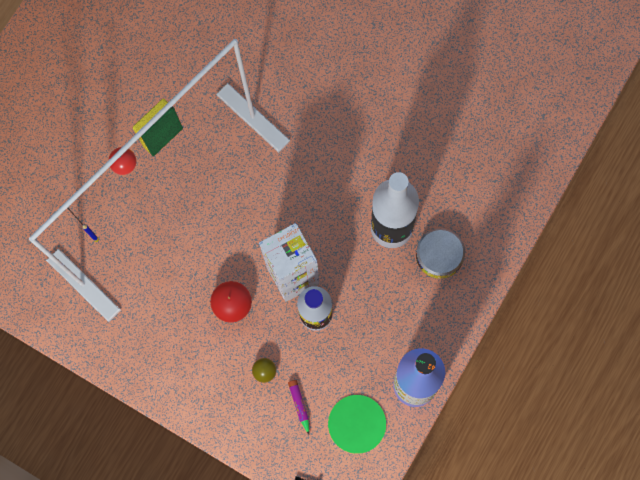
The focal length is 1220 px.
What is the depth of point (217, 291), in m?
2.098
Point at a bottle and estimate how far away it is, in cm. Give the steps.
Location: (418, 377)
Opposite edges: (397, 370), (441, 385)
Span in pixels = √((441 − 397)² + (385 − 370)²) = 46 px
Physical span ≈ 7.2 cm
Depth = focal length × physical span / span in pixels = 1220 × 7.2 / 46 = 191.0 cm
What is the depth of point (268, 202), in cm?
219.2
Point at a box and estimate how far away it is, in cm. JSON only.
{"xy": [290, 261], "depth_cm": 195.7}
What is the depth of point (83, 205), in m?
2.198
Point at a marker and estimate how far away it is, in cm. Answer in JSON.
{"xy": [299, 404], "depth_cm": 209.2}
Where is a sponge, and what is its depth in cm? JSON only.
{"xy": [159, 128], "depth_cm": 188.7}
